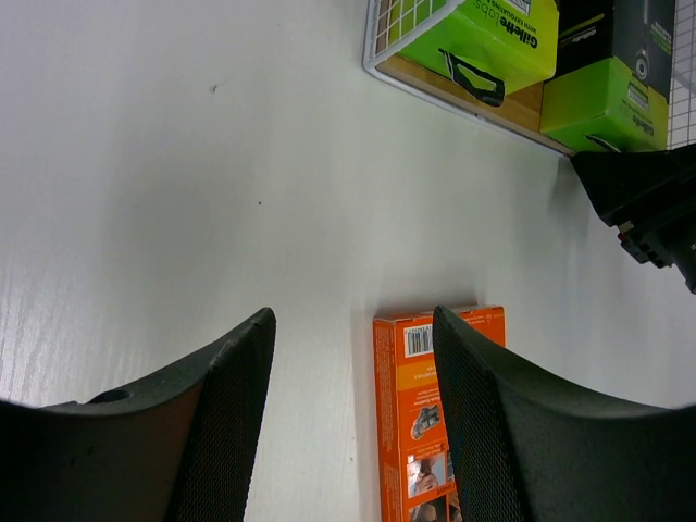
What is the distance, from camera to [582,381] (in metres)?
0.401

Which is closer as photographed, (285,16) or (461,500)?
(461,500)

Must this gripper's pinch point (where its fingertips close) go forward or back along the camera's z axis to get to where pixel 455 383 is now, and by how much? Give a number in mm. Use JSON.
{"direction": "back", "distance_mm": 36}

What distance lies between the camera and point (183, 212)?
0.712ft

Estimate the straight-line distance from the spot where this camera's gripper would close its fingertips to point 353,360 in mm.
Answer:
127

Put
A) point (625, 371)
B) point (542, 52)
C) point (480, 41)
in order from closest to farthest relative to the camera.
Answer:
point (480, 41)
point (542, 52)
point (625, 371)

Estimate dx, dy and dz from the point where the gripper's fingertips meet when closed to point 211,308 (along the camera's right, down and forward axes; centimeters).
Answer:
(-7.3, 0.5, 7.4)

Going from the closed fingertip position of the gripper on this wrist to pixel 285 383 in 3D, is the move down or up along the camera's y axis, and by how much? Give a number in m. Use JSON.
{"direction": "down", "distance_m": 0.051}

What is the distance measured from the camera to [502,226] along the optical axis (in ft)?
1.133

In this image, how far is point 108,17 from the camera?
0.660 feet

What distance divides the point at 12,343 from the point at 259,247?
118 millimetres

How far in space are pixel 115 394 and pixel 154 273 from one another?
0.144 meters

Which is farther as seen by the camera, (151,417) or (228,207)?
(228,207)

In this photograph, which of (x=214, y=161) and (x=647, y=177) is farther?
(x=647, y=177)

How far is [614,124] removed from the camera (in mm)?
318

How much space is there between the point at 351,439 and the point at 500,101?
24.3cm

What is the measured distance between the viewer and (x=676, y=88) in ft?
1.749

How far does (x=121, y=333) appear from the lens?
0.201 m

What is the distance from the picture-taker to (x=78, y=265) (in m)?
0.193

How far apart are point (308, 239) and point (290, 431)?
4.40 inches

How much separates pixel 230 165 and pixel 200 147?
0.017m

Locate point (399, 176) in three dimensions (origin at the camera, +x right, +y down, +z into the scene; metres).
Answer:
(0.031, -0.059, 0.291)

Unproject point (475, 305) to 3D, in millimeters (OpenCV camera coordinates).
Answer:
(93, 32, 327)

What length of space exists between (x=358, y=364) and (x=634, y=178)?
0.252 metres

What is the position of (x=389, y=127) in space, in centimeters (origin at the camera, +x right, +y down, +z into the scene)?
(2.4, -9.1, 28.8)

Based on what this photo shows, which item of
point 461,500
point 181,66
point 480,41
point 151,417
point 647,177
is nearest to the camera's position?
point 151,417

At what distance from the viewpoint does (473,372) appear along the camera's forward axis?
9.6cm
